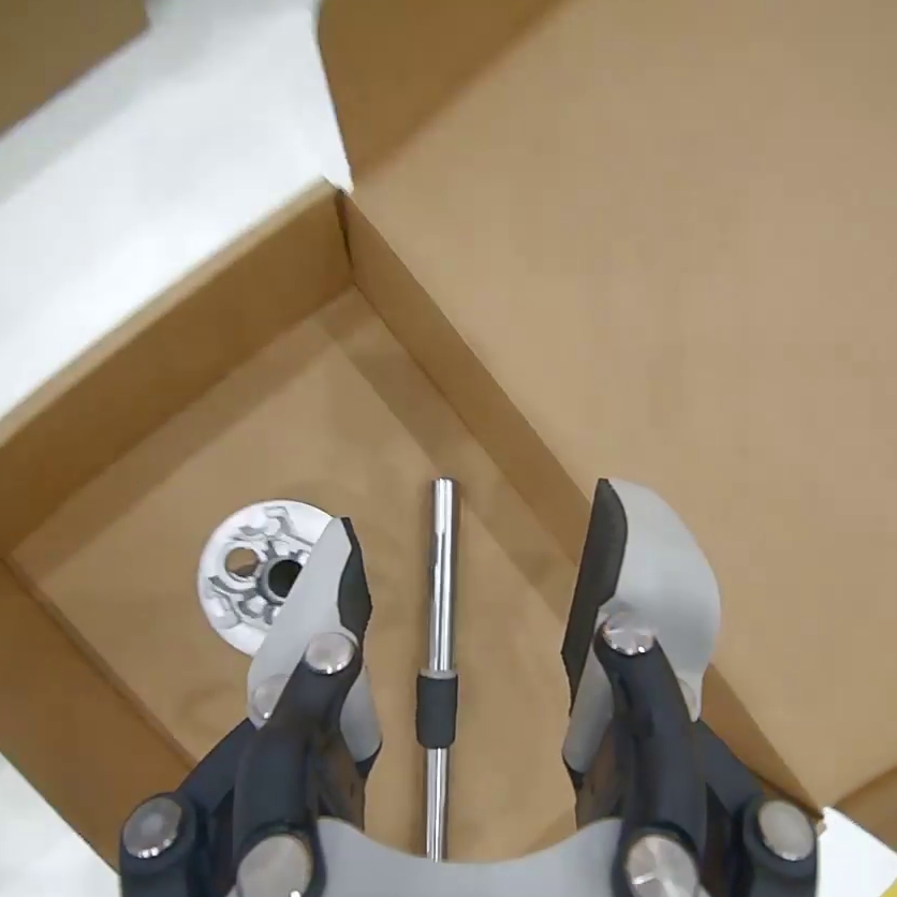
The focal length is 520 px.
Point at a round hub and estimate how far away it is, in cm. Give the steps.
Location: (253, 585)
Endpoints: (213, 630), (285, 500)
Apparent span = √((285 - 213)² + (630 - 500)²) = 149 px
Actual span ≈ 6.7 cm
Depth = focal length · actual span / apparent span = 520 · 6.7 / 149 = 23.4 cm
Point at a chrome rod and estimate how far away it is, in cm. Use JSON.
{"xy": [441, 564], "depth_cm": 23.9}
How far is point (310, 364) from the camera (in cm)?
24.5
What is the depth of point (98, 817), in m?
0.18
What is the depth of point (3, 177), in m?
0.23
